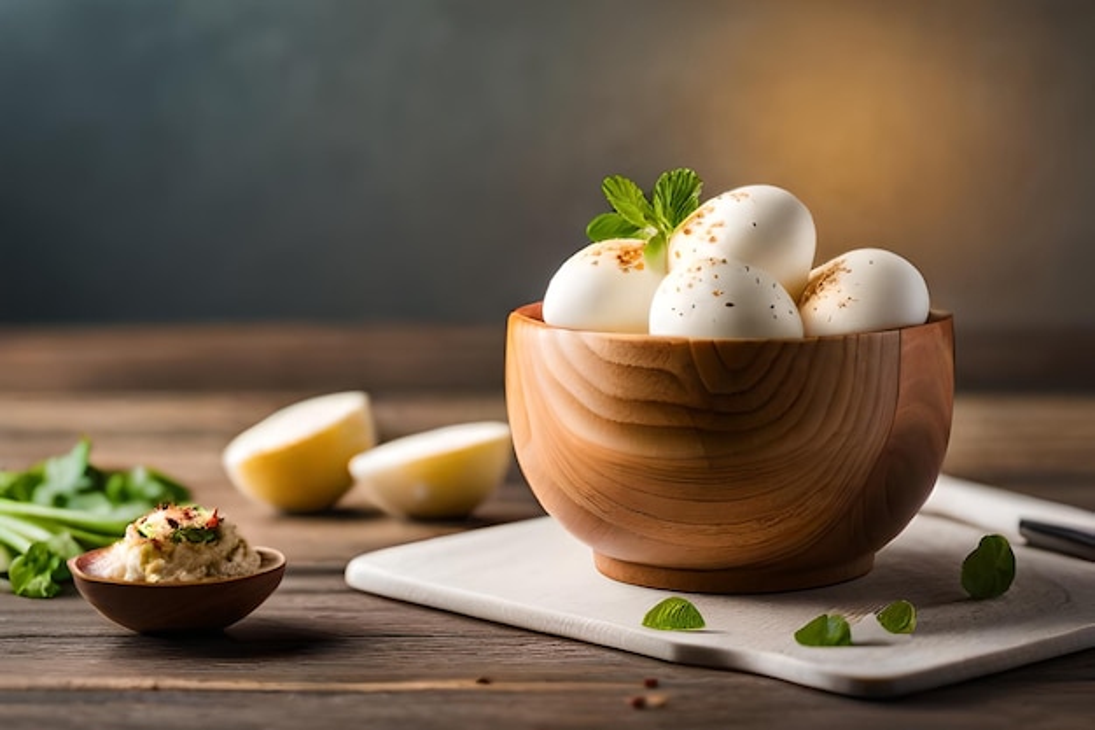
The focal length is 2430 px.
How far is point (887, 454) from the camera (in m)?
0.863
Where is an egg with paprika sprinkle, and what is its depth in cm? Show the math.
Location: (751, 233)
Endpoints: (677, 226), (816, 240)
Apparent span = sqrt((816 - 677)**2 + (240 - 226)**2) = 140 px
Actual span ~ 5.0 cm
Depth = focal length * actual span / apparent span = 2430 * 5.0 / 140 = 86.8 cm
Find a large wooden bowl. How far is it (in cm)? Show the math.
Location: (730, 449)
Endpoints: (513, 438), (943, 452)
Apparent span = sqrt((943 - 513)**2 + (452 - 438)**2) = 430 px
Actual span ~ 15.2 cm
Depth = focal length * actual span / apparent span = 2430 * 15.2 / 430 = 85.9 cm
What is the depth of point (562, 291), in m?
0.876
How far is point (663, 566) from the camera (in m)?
0.895
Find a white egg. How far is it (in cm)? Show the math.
Location: (723, 303)
Endpoints: (655, 296), (796, 308)
Apparent span = sqrt((796 - 655)**2 + (308 - 296)**2) = 142 px
Actual span ~ 4.9 cm
Depth = focal length * actual span / apparent span = 2430 * 4.9 / 142 = 83.9 cm
